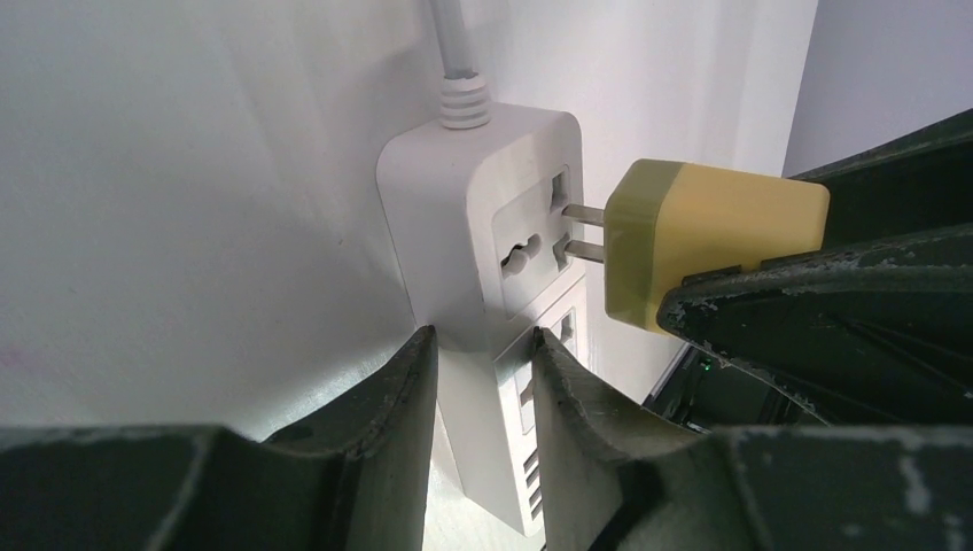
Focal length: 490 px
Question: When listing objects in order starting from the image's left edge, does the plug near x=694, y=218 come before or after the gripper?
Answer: after

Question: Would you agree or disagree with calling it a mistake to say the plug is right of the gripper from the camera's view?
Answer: disagree

